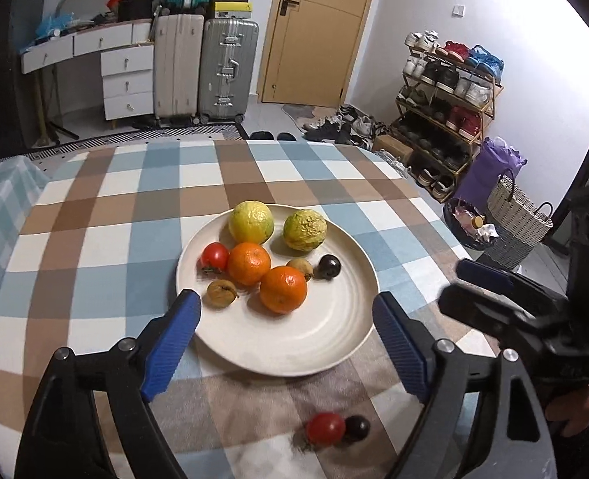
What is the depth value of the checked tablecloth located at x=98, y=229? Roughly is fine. about 29 cm
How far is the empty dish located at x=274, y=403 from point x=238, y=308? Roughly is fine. not in this picture
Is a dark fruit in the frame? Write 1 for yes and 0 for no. 1
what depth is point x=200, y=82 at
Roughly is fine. about 152 cm
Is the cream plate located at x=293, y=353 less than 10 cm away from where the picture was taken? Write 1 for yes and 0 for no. 0
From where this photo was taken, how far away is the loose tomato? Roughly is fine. about 17 cm
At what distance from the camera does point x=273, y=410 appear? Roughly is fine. about 20 cm
